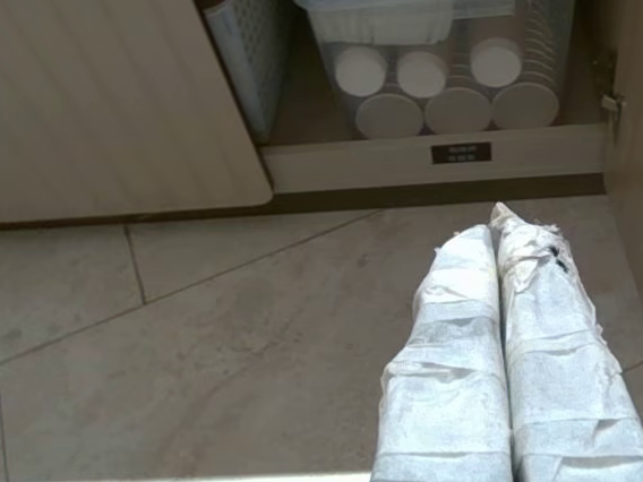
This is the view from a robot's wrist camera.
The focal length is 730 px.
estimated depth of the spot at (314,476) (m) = 0.742
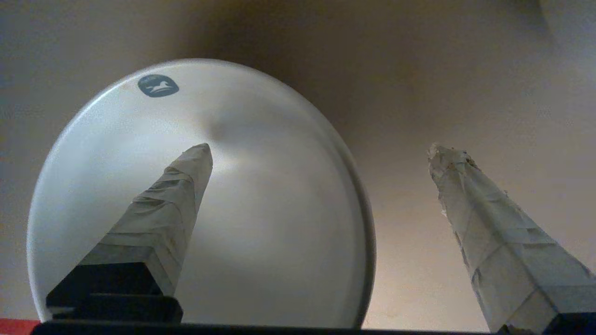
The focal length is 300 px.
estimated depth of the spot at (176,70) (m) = 0.103
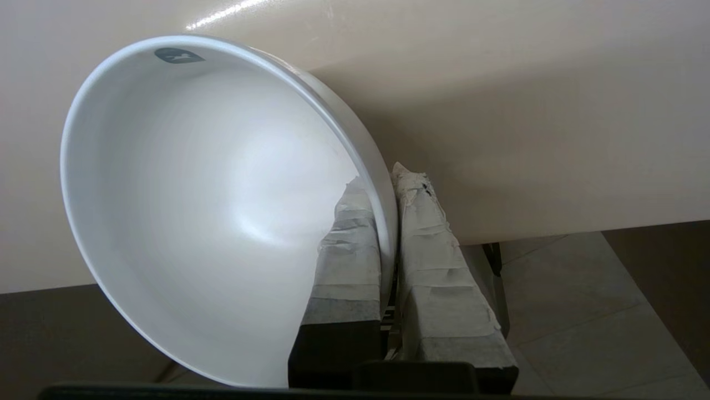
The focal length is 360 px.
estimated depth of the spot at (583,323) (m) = 1.255
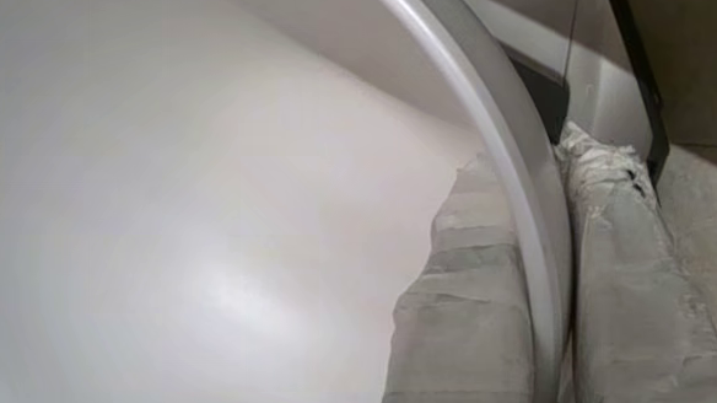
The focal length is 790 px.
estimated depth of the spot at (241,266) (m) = 0.172
